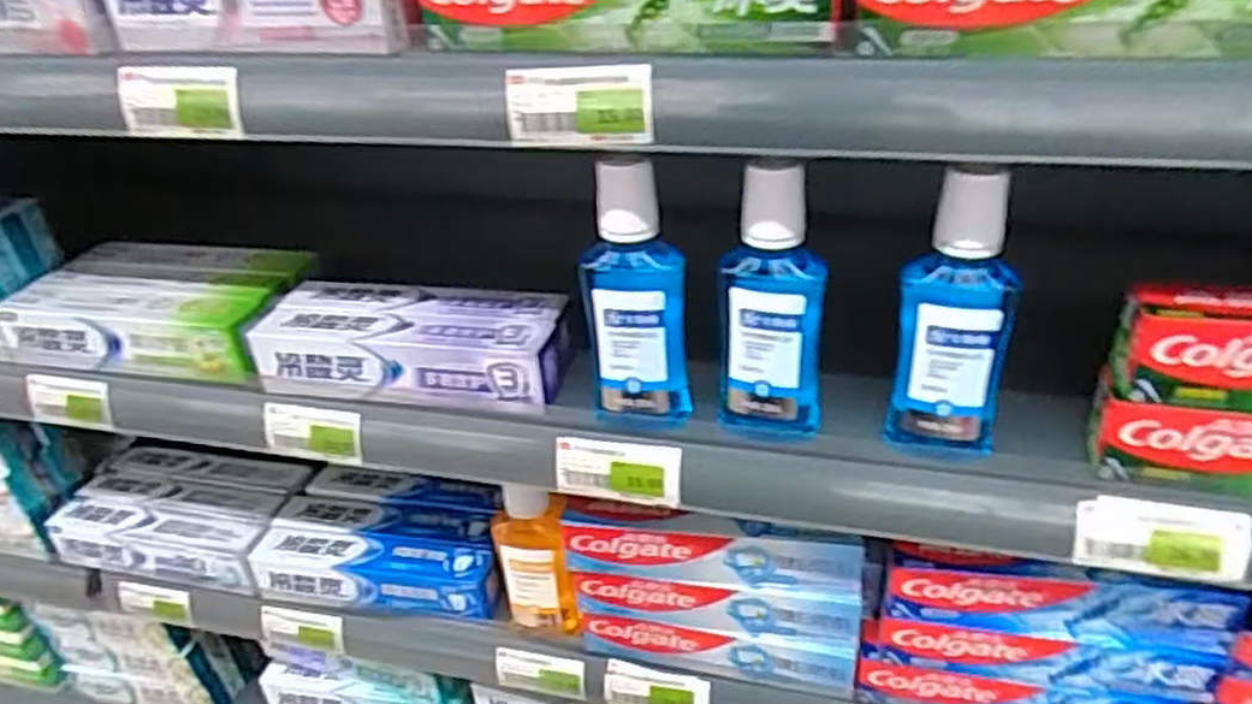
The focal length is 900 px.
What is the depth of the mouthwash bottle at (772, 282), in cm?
56.0
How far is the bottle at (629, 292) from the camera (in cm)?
57.9
